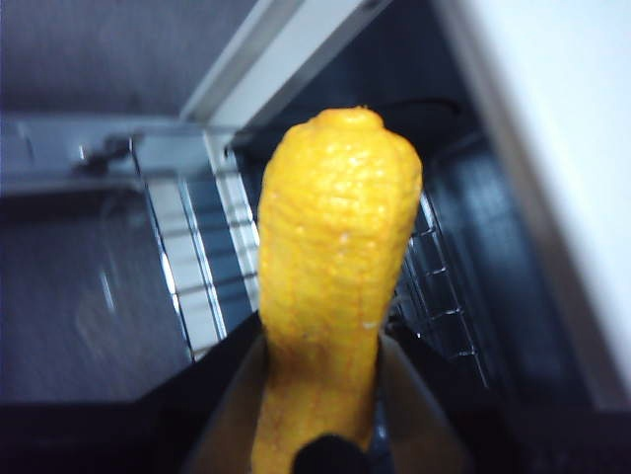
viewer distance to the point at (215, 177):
9 in
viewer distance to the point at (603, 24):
5 in
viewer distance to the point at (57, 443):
2 in
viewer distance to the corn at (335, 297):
4 in
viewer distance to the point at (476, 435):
3 in
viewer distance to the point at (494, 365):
14 in
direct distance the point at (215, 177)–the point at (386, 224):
6 in
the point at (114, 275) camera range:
9 in
